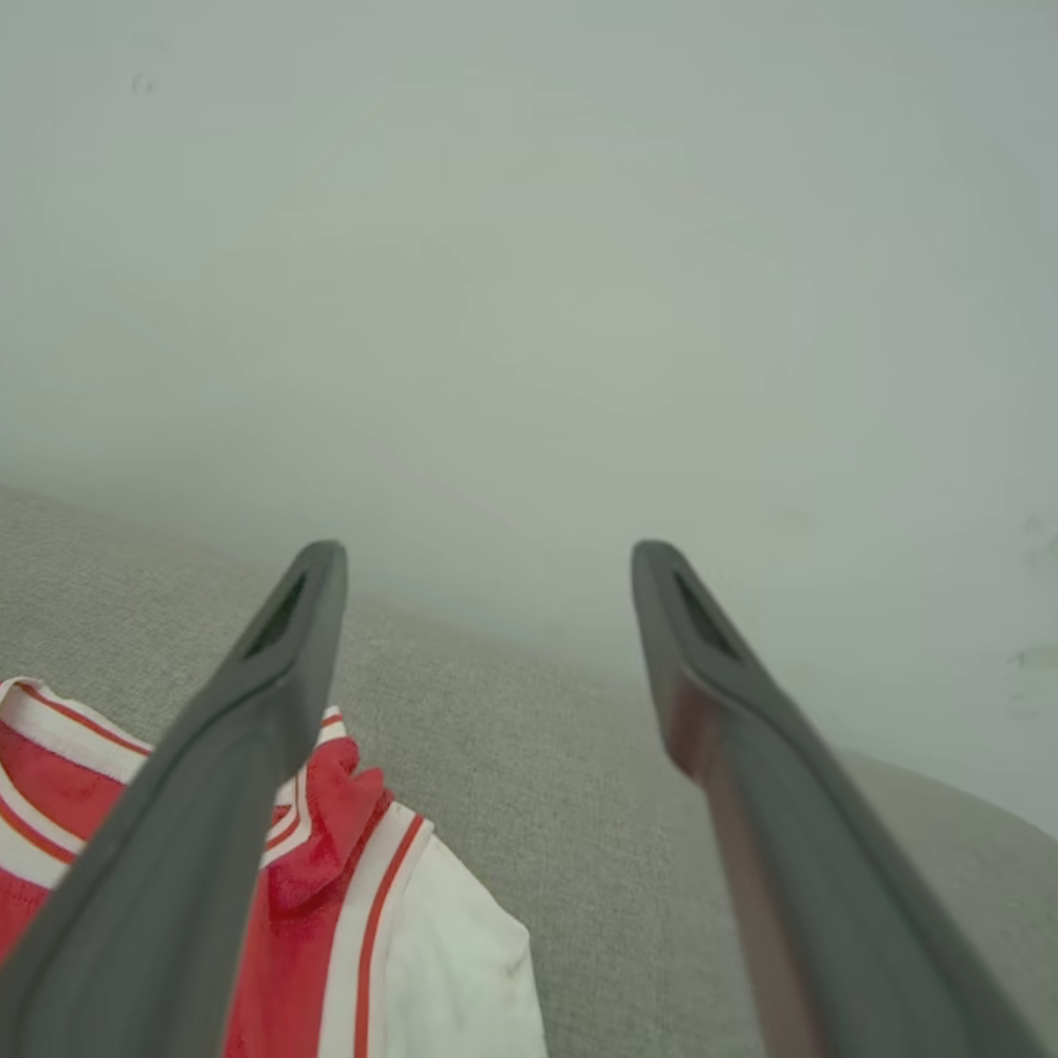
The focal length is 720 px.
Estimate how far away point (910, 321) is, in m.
0.47
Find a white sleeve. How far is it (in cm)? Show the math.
Location: (460, 979)
Edge pixels: (388, 947), (528, 947)
Size in the image = 528 − 388 = 140 px
True size ≈ 4.7 cm
Depth = focal length × true size / size in the image = 720 × 4.7 / 140 = 24.2 cm
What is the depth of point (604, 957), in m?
0.25
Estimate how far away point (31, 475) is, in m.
0.69
